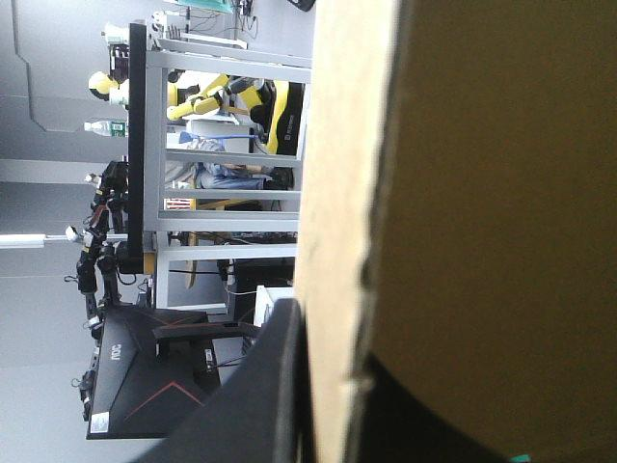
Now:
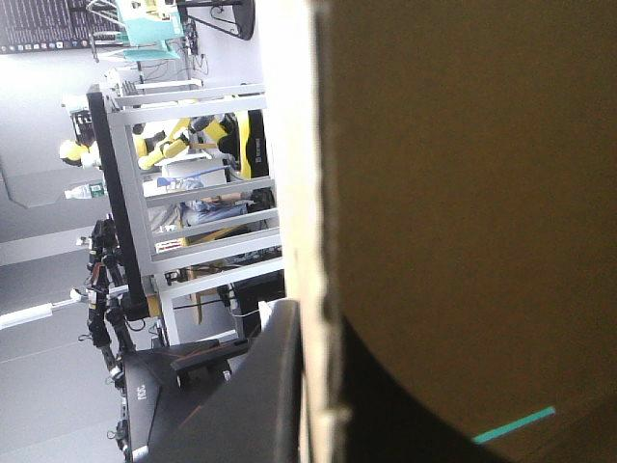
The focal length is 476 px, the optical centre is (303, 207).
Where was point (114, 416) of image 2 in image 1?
[83, 360]
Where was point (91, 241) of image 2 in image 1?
[100, 180]
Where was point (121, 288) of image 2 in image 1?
[120, 237]
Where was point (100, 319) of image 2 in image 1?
[91, 264]
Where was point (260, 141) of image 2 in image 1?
[295, 118]
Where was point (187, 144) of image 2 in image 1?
[219, 104]
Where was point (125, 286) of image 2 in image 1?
[125, 236]
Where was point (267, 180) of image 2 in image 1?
[292, 160]
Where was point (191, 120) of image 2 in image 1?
[230, 79]
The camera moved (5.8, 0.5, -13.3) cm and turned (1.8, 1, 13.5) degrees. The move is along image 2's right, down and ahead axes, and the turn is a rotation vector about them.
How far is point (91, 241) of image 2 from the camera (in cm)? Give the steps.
Same point in image 1: (100, 180)
Lens distortion: small
Without the rotation = (100, 180) rotated by (-1.8, -1, -13.5) degrees = (91, 244)
Parallax in y = 244 - 241 = 3 px, too small to triangulate
Depth by eye ≈ 235.5 cm
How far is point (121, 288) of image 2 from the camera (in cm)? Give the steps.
Same point in image 1: (120, 237)
Lens distortion: small
Without the rotation = (120, 237) rotated by (-1.8, -1, -13.5) degrees = (124, 296)
Parallax in y = 296 - 288 = 8 px, too small to triangulate
Depth by eye ≈ 196.1 cm
